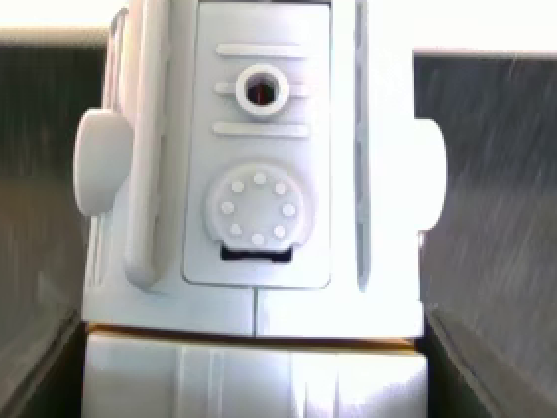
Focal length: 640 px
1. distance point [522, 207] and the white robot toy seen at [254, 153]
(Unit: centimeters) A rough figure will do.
Just about 20 centimeters.
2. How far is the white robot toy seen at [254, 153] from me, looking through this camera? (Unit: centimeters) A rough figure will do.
About 8 centimeters from the camera.
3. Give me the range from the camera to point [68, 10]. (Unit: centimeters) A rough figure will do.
Approximately 17 centimeters.
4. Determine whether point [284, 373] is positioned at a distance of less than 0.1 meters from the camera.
Yes
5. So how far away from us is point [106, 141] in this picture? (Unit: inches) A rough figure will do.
The camera is 3 inches from point [106, 141].
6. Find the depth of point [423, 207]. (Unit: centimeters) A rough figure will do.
I'd say 8 centimeters.
